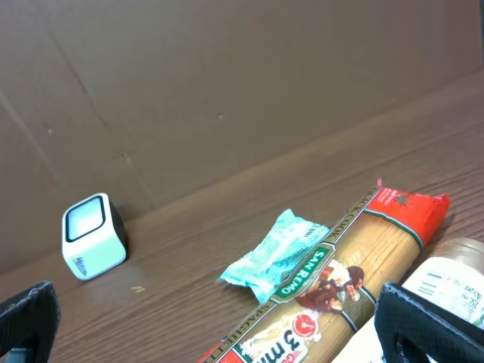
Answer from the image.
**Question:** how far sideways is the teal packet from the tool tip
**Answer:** Right: 4.9cm.

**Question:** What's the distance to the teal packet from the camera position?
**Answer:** 34.9cm.

